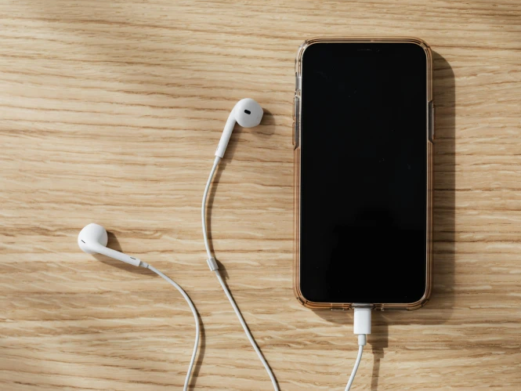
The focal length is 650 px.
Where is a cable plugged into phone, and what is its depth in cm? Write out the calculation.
Pixel: (362, 334)
Edge pixels: (349, 390), (364, 305)
Span in pixels = sqrt((364 - 349)^2 + (390 - 305)^2) = 86 px
Actual span ≈ 4.8 cm
Depth = focal length * actual span / span in pixels = 650 * 4.8 / 86 = 36.3 cm
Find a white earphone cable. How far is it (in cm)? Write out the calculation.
Pixel: (355, 368)
Edge pixels: (347, 390), (363, 345)
Span in pixels = sqrt((363 - 347)^2 + (390 - 345)^2) = 48 px
Actual span ≈ 2.6 cm
Depth = focal length * actual span / span in pixels = 650 * 2.6 / 48 = 35.2 cm
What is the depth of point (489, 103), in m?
0.367
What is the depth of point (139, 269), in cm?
36.8
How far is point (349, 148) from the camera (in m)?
0.361
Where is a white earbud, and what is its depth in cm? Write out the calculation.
Pixel: (99, 244)
Edge pixels: (79, 232), (146, 266)
Span in pixels = sqrt((146 - 79)^2 + (266 - 232)^2) = 75 px
Actual span ≈ 4.2 cm
Depth = focal length * actual span / span in pixels = 650 * 4.2 / 75 = 36.4 cm
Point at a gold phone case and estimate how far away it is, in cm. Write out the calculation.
Pixel: (428, 171)
Edge pixels: (349, 308), (367, 38)
Span in pixels = sqrt((367 - 349)^2 + (308 - 38)^2) = 271 px
Actual span ≈ 15.1 cm
Depth = focal length * actual span / span in pixels = 650 * 15.1 / 271 = 36.2 cm
